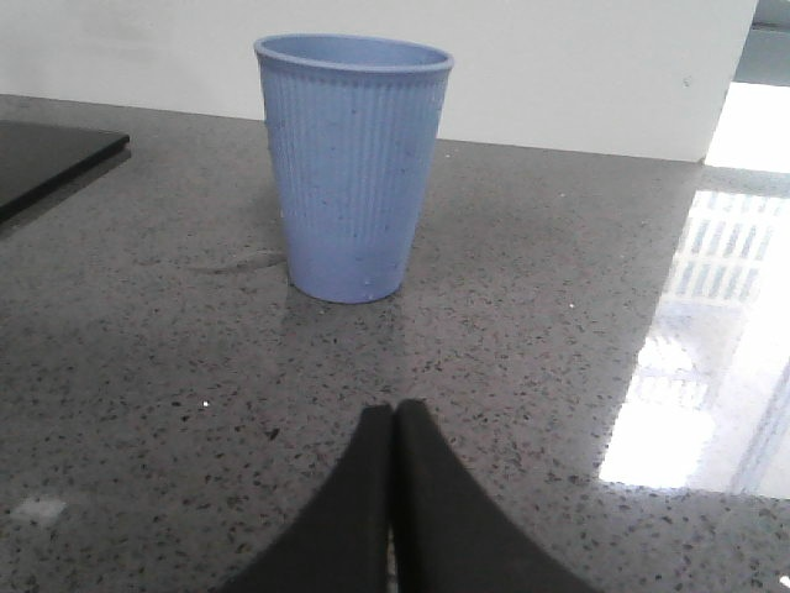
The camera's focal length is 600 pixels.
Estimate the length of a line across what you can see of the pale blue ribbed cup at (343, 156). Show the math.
Actual size ≈ 12.5 cm
Edge pixels: (328, 300), (356, 36)
Apparent size = √((356 − 328)² + (300 − 36)²) = 265 px
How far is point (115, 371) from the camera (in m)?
0.23
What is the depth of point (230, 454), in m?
0.20
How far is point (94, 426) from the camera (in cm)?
20.1
